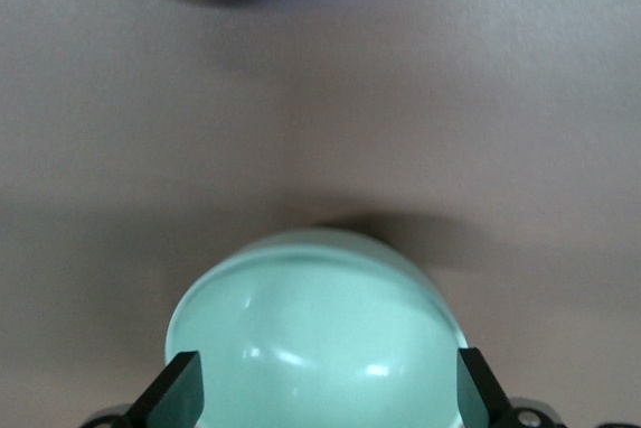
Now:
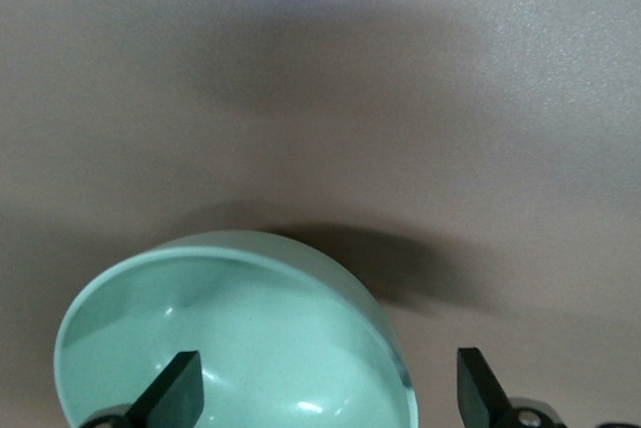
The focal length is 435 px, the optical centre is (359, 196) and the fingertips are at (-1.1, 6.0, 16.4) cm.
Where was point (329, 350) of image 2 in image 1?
[385, 319]
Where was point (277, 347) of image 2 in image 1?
[339, 320]
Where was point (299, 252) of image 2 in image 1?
[345, 239]
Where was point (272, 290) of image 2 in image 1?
[328, 274]
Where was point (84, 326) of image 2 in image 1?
[180, 327]
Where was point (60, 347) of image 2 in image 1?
[169, 347]
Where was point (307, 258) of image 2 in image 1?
[353, 243]
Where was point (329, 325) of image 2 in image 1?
[382, 293]
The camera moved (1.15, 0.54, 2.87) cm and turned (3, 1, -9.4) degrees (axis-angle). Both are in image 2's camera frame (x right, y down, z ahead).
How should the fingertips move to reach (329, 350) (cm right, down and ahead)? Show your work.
Match in image 1: (385, 319)
Lens distortion: small
Corrected for the turn = (385, 319) rotated by (-3, -1, 9.4) degrees = (355, 346)
Parallax in x = 355 - 329 = 26 px
Pixels from centre = 355 - 359 = -4 px
Depth = (focal length * move right - pixels from centre * move ahead) / parallax = (435 * 1.15 - (-4) * 2.87) / 26 = (500.25 - (-11.48)) / 26 = 511.73 / 26 = 19.7 cm
Right of the camera = (x - centre x) * depth / focal length = (329 - 359) * 19.7 / 435 = -1.4 cm
Down from the camera = (y - centre y) * depth / focal length = (350 - 196) * 19.7 / 435 = 7.0 cm
From the fingertips = (right, down, depth) - fingertips = (-1.4, 7.0, 19.7) - (-1.1, 6.0, 16.4) = (-0.3, 1.0, 3.3) cm
Would the fingertips close on that exact spot? no
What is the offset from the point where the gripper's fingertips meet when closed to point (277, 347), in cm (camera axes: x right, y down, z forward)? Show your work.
Match in image 1: (339, 320)
Lens distortion: small
Corrected for the turn = (339, 320) rotated by (-3, -1, 9.4) degrees = (309, 339)
Parallax in x = 309 - 277 = 32 px
Pixels from centre = 309 - 359 = -50 px
Depth = (focal length * move right - pixels from centre * move ahead) / parallax = (435 * 1.15 - (-50) * 2.87) / 32 = (500.25 - (-143.5)) / 32 = 643.75 / 32 = 20.1 cm
Right of the camera = (x - centre x) * depth / focal length = (277 - 359) * 20.1 / 435 = -3.8 cm
Down from the camera = (y - centre y) * depth / focal length = (347 - 196) * 20.1 / 435 = 7.0 cm
From the fingertips = (right, down, depth) - fingertips = (-3.8, 7.0, 20.1) - (-1.1, 6.0, 16.4) = (-2.7, 1.0, 3.7) cm
Would the fingertips close on that exact spot? no
